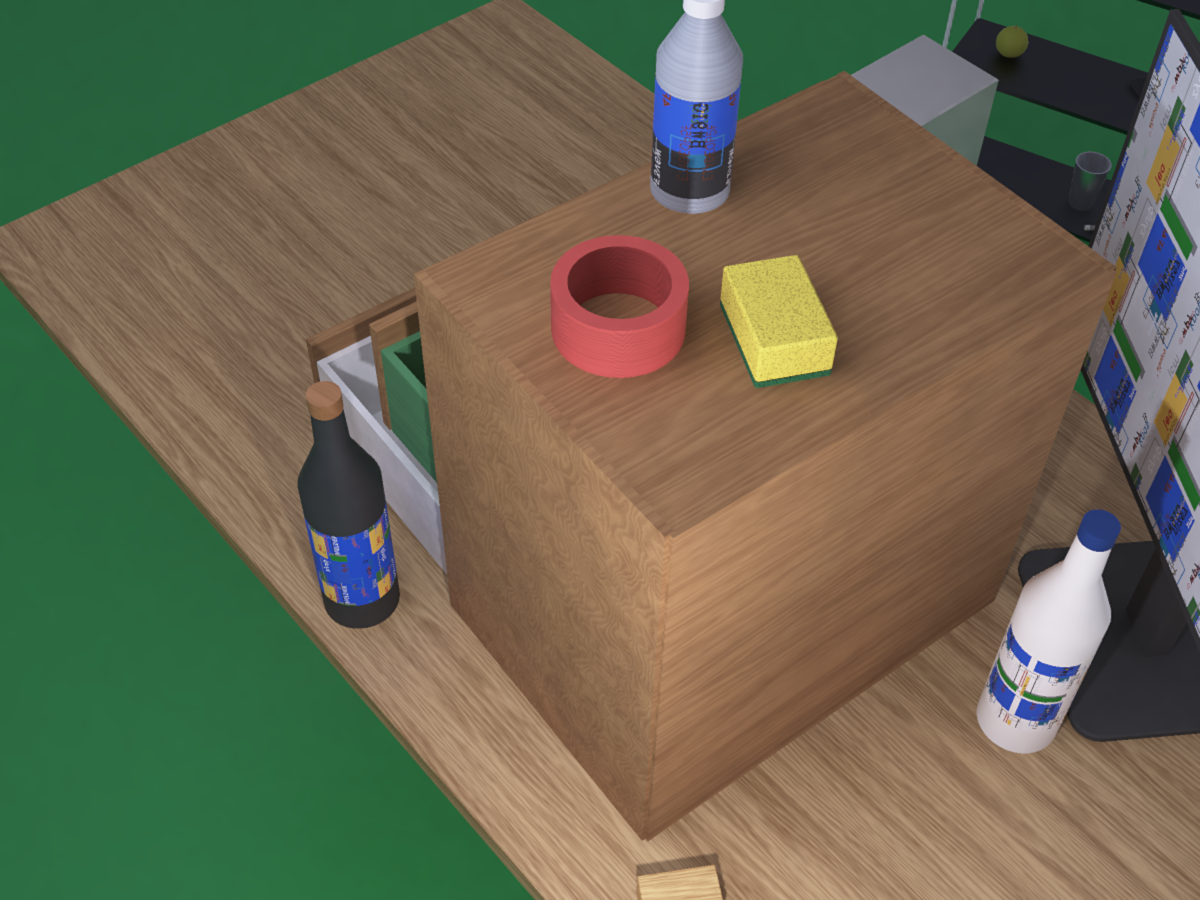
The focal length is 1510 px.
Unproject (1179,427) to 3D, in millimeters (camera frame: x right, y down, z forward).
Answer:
(512, -20, 1333)

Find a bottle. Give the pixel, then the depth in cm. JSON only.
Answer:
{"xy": [346, 518], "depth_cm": 135.1}

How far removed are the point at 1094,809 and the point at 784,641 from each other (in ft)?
1.200

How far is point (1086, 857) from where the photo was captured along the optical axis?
52.71 inches

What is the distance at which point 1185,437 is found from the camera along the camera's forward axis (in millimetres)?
1323

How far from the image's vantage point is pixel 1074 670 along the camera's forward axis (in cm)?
129.8

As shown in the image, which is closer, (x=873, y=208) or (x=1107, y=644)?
(x=873, y=208)

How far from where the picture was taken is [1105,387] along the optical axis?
4.870 ft

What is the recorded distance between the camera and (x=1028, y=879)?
1.325 m

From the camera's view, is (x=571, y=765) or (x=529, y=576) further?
(x=571, y=765)

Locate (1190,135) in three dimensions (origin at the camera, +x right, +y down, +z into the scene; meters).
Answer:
(0.499, -0.266, 1.275)

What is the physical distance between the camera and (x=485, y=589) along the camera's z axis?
1384 millimetres

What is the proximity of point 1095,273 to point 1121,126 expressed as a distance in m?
1.881

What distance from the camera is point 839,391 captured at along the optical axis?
3.573 ft

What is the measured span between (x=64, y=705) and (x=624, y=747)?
4.597ft

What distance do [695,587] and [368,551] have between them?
1.423ft

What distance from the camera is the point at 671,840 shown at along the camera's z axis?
4.411ft

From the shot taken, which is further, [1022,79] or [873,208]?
[1022,79]
